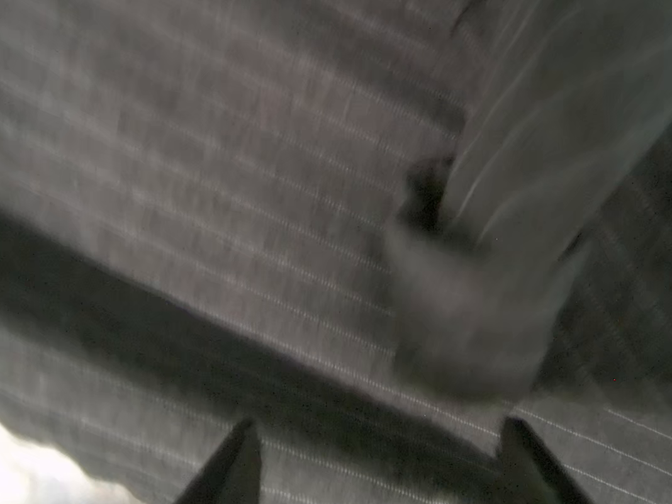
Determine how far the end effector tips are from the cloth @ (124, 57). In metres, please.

Distance is 0.121 m.

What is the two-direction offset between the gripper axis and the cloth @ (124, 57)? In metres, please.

Move 0.073 m left and 0.066 m up.

